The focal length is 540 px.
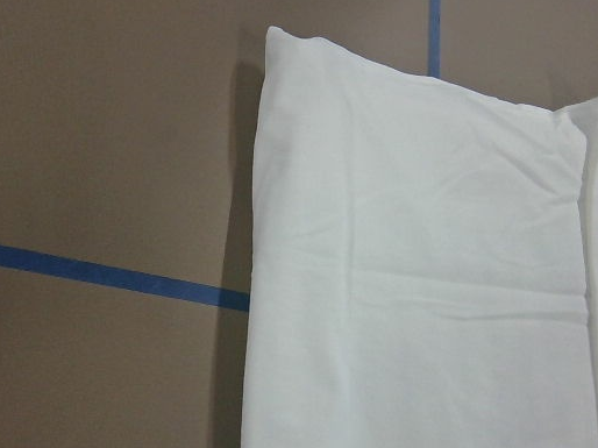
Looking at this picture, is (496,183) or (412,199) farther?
(496,183)

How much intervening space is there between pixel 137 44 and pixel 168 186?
9.0cm

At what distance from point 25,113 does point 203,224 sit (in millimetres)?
109

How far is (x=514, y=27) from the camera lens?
446 millimetres

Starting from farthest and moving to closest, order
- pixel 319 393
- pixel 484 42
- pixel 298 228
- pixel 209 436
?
1. pixel 484 42
2. pixel 298 228
3. pixel 319 393
4. pixel 209 436

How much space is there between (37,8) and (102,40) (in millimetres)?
38

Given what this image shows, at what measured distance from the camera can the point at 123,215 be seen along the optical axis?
0.280 metres

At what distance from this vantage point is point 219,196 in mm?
304

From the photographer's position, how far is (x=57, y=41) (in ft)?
0.966

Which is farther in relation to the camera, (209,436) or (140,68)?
(140,68)

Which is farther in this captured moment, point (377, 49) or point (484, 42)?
point (484, 42)

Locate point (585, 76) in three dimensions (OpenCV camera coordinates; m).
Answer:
(0.239, -0.123, 0.461)

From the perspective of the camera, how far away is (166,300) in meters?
0.275

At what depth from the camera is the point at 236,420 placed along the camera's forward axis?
10.65 inches

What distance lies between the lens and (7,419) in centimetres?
23.3

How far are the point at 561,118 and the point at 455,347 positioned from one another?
217mm

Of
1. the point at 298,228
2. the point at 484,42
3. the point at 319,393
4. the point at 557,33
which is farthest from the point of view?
the point at 557,33

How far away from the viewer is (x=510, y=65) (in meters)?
0.430

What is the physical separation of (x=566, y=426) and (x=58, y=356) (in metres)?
0.297

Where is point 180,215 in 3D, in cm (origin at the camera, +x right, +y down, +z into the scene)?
(-6.4, -0.4, 29.2)

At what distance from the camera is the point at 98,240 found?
27.1 cm

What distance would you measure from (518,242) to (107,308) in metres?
0.268

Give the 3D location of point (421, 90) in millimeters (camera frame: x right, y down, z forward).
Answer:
(87, -95, 386)
